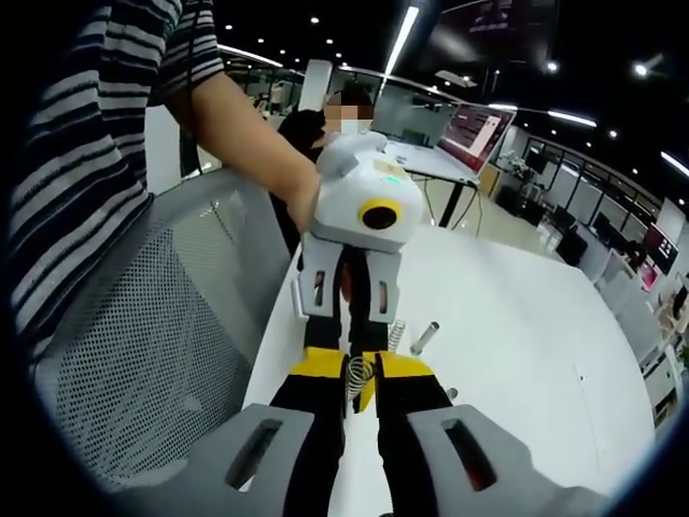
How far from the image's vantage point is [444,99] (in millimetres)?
4298

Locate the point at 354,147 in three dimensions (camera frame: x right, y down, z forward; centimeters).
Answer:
(0.1, -7.3, 14.1)

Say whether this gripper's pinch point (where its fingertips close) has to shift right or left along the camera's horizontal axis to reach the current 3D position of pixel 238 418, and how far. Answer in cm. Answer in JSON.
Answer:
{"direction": "left", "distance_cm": 3.9}

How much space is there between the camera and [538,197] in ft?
12.245

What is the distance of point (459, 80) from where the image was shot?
358.5cm

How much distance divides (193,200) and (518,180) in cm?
547.8

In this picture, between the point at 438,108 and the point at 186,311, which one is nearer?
the point at 186,311

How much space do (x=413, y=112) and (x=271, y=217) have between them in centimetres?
573.6

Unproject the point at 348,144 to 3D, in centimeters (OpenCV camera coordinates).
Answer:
(-0.3, -7.4, 13.9)

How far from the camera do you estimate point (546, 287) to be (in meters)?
0.484

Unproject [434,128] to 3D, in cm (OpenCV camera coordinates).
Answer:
(198.4, -311.2, 469.1)

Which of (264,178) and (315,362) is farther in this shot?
(264,178)

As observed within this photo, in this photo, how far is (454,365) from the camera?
26.3cm

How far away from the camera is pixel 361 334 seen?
158 millimetres

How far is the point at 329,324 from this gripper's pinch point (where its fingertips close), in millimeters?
35

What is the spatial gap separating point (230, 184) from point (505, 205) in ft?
17.439

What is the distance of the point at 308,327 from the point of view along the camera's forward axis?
0.482ft

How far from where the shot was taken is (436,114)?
4.536 m

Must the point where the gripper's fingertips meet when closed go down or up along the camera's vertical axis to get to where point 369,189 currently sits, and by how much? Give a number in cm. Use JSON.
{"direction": "up", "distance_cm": 10.2}

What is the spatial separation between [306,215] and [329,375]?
152mm

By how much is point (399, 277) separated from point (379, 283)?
0.230m

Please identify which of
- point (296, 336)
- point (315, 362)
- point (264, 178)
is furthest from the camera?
point (296, 336)

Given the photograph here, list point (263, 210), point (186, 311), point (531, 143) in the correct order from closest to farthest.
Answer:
point (186, 311) → point (263, 210) → point (531, 143)

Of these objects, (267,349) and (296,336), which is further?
(296,336)

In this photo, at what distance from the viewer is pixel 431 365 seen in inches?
10.25

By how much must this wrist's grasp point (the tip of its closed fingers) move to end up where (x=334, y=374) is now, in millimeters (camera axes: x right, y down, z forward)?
(-12, -12, -39)

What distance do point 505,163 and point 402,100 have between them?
2877mm
